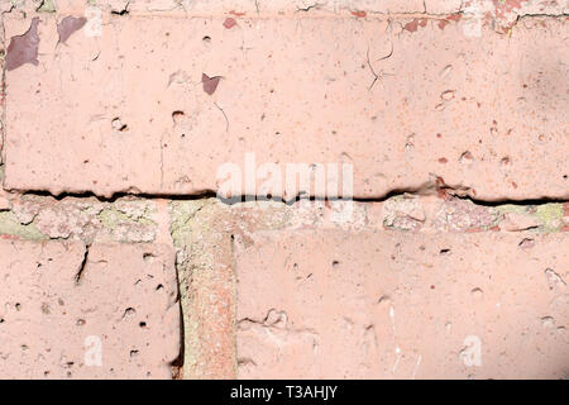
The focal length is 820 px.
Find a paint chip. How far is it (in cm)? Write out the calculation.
Position in the image: (24, 48)
Edge pixels: (10, 70), (38, 18)
Size in pixels = sqrt((38 - 10)^2 + (70 - 18)^2) = 59 px
Physical size ≈ 2.2 cm
Depth = focal length * physical size / size in pixels = 820 * 2.2 / 59 = 30.6 cm
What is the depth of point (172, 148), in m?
0.30
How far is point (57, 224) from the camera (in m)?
0.31
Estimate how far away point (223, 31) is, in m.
0.30
